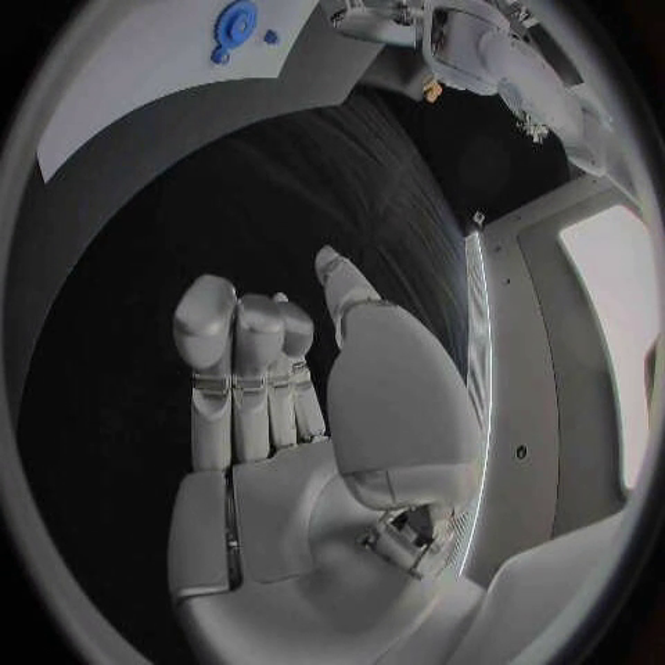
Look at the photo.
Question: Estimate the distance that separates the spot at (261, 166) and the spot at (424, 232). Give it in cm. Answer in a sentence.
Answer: They're about 135.6 cm apart.

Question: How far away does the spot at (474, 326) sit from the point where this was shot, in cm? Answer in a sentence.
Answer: Its depth is about 170.7 cm.

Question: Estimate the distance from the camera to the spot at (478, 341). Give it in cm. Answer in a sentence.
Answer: The depth is 161.9 cm.

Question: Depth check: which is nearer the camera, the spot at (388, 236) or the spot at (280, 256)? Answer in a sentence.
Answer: That's the spot at (280, 256).

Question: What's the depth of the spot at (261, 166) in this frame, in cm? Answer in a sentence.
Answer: The spot at (261, 166) sits about 61.2 cm away.

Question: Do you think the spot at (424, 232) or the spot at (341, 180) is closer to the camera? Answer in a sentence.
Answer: Pretty sure it's the spot at (341, 180).

